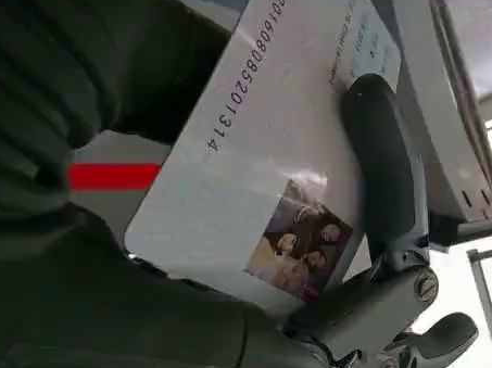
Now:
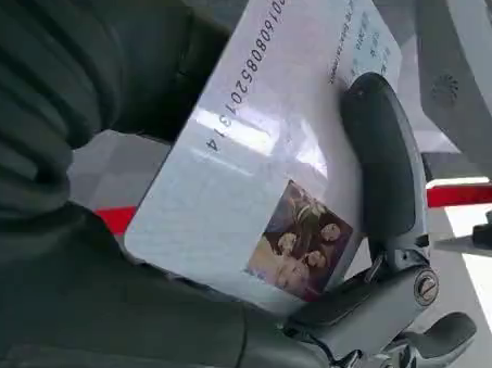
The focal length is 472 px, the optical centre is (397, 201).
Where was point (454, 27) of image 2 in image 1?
[393, 15]
